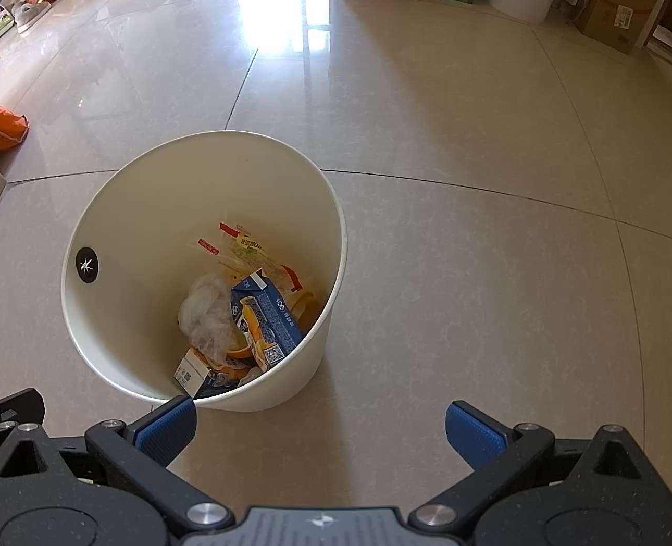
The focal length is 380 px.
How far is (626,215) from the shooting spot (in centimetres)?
64.2

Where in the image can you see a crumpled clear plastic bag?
(205, 313)

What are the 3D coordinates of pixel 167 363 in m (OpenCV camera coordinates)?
(-0.200, 0.104, 0.421)

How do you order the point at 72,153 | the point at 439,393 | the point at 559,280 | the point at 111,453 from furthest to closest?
the point at 72,153, the point at 559,280, the point at 439,393, the point at 111,453

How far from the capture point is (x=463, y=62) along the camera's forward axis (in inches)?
32.23

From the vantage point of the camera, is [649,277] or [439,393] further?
[649,277]

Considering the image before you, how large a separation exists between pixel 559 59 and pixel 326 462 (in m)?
1.204

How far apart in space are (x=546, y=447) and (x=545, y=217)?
656mm

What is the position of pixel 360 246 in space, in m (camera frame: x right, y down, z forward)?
(0.036, -0.041, 0.585)

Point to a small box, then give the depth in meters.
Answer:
(190, 371), 0.390 meters

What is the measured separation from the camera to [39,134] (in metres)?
0.737

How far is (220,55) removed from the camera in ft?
2.689

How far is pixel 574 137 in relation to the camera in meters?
0.730

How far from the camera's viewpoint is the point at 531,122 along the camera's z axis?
73.5 cm

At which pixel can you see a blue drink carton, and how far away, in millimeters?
(268,322), 387 millimeters

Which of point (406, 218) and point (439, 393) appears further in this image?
point (406, 218)

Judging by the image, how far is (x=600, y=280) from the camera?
0.573 meters

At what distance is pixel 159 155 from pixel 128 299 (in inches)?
5.99

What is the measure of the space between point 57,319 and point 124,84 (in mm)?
623

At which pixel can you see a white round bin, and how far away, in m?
(126, 226), 0.344 m

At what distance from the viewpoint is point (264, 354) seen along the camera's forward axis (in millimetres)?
368
